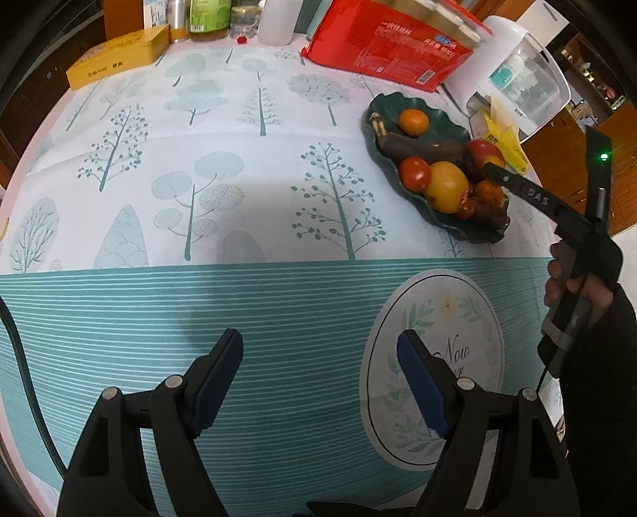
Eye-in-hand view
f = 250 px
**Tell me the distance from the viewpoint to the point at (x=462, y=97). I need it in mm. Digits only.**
357

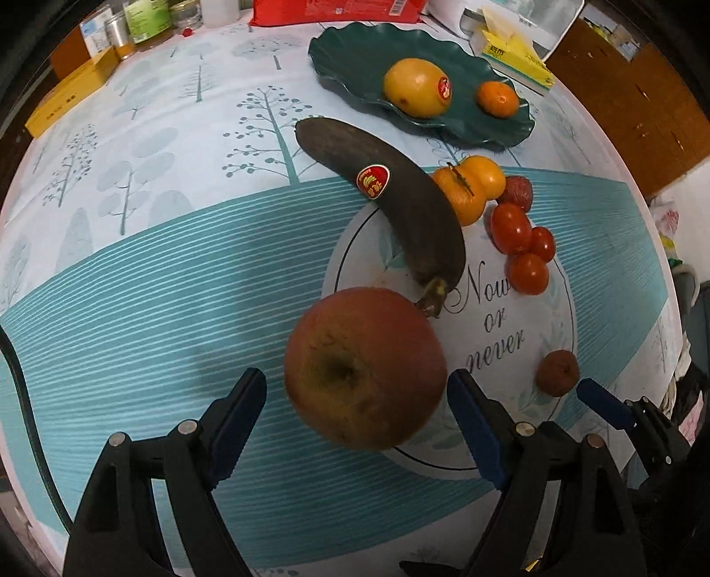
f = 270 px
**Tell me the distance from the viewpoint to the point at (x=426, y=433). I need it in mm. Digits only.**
138

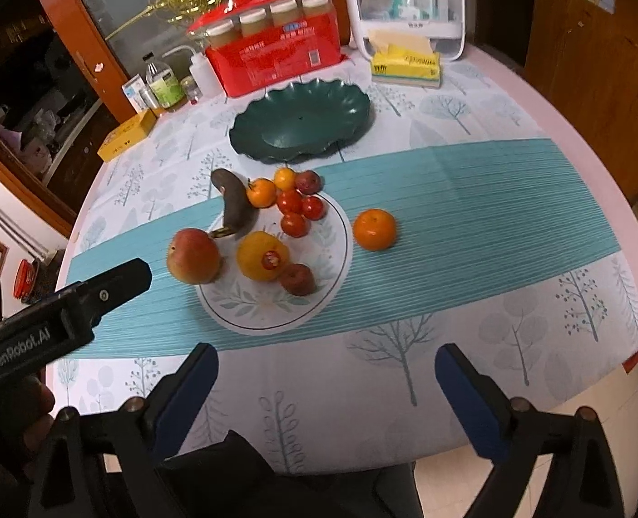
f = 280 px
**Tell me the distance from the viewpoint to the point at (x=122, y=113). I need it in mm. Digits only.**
659

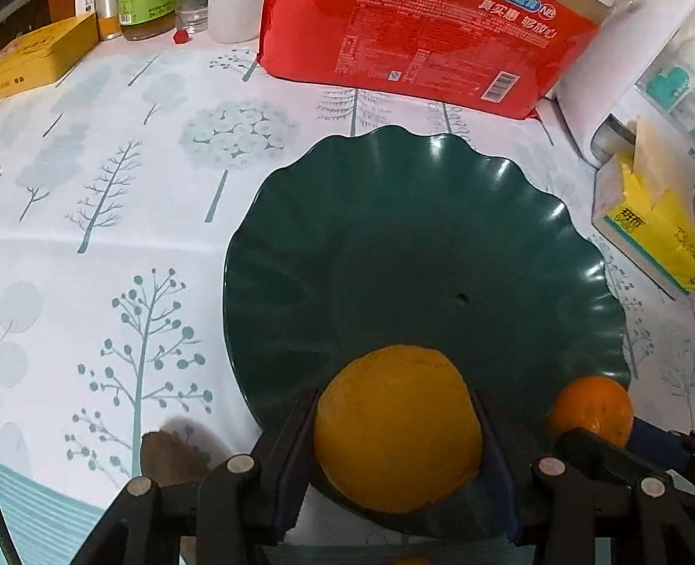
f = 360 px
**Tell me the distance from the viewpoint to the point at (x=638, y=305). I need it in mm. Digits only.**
237

